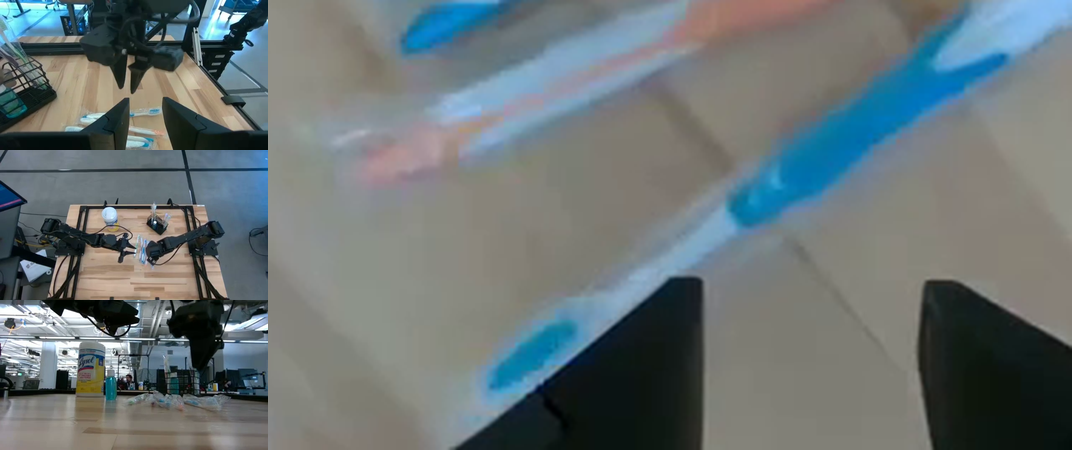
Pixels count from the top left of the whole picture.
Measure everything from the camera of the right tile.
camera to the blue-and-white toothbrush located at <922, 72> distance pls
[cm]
Looks like 17.1 cm.
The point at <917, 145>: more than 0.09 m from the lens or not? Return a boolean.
true
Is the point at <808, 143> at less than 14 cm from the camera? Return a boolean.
false
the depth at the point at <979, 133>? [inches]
Around 7.0 in.
